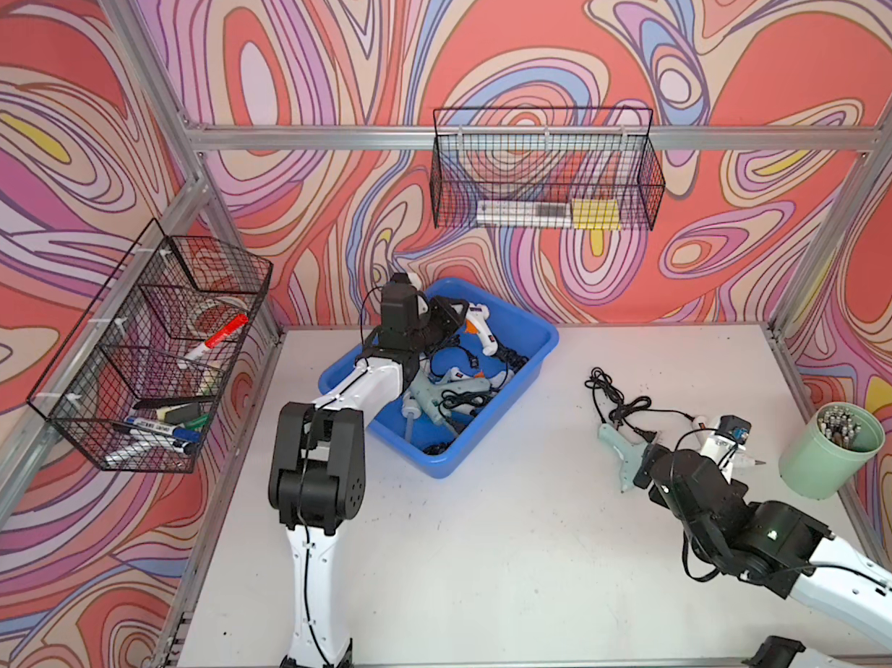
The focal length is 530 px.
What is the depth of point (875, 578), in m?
0.48
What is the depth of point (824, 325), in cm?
110.5
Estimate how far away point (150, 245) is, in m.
0.82
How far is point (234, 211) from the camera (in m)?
1.03
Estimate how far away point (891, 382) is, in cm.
91.0
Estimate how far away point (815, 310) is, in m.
1.14
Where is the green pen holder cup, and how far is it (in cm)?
(835, 443), 84.7 cm
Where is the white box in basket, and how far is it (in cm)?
(535, 214), 84.9 cm
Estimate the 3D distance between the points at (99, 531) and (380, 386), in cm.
44.3
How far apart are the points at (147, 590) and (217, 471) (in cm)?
25.4
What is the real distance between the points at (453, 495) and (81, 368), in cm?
58.9
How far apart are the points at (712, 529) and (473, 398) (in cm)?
57.2
